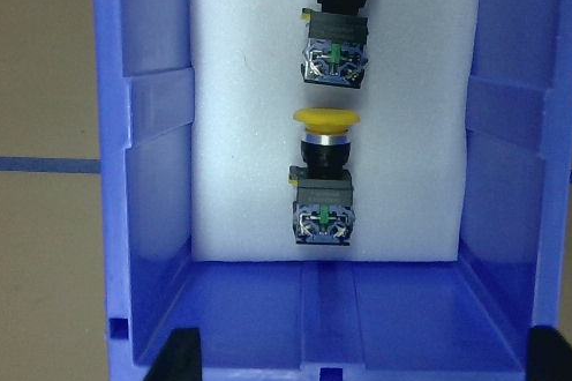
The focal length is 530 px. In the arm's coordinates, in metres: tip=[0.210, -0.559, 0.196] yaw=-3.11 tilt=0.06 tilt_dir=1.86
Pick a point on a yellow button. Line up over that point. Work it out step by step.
Yellow button: pixel (324, 179)
Where the gripper would land: (344, 203)
Offset right in the picture: about -0.012 m
Offset up in the picture: about 0.013 m
Picture right, in the arm's axes = (cos(yaw), sin(yaw)) = (cos(-3.11), sin(-3.11)) = (-1.000, -0.032)
Picture up, in the arm's axes = (-sin(yaw), cos(yaw)) = (0.032, -1.000)
Move = offset right * picture right + offset up * picture up = -0.012 * (-1.000, -0.032) + 0.013 * (0.032, -1.000) = (0.012, -0.013) m
New position = tip + move = (0.210, -0.559) + (0.012, -0.013) = (0.222, -0.572) m
Distance to move = sqrt(0.012^2 + (-0.013)^2) = 0.018 m
Lined up already (within 0.02 m)? 0.018 < 0.02, so yes
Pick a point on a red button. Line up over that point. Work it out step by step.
Red button: pixel (336, 13)
Where the gripper would land: (344, 203)
Offset right in the picture: about -0.004 m
Offset up in the picture: about 0.107 m
Picture right, in the arm's axes = (cos(yaw), sin(yaw)) = (cos(-3.11), sin(-3.11)) = (-1.000, -0.032)
Picture up, in the arm's axes = (-sin(yaw), cos(yaw)) = (0.032, -1.000)
Move = offset right * picture right + offset up * picture up = -0.004 * (-1.000, -0.032) + 0.107 * (0.032, -1.000) = (0.007, -0.107) m
New position = tip + move = (0.210, -0.559) + (0.007, -0.107) = (0.217, -0.666) m
Distance to move = sqrt(0.007^2 + (-0.107)^2) = 0.107 m
Lined up already (within 0.02 m)? 0.107 >= 0.02, so no
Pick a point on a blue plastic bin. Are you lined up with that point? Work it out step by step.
Blue plastic bin: pixel (145, 99)
Where the gripper would land: (344, 203)
Offset right in the picture: about -0.095 m
Offset up in the picture: about 0.065 m
Picture right, in the arm's axes = (cos(yaw), sin(yaw)) = (cos(-3.11), sin(-3.11)) = (-1.000, -0.032)
Picture up, in the arm's axes = (-sin(yaw), cos(yaw)) = (0.032, -1.000)
Move = offset right * picture right + offset up * picture up = -0.095 * (-1.000, -0.032) + 0.065 * (0.032, -1.000) = (0.097, -0.062) m
New position = tip + move = (0.210, -0.559) + (0.097, -0.062) = (0.307, -0.621) m
Distance to move = sqrt(0.097^2 + (-0.062)^2) = 0.115 m
Lined up (within 0.02 m)? 0.115 >= 0.02, so no
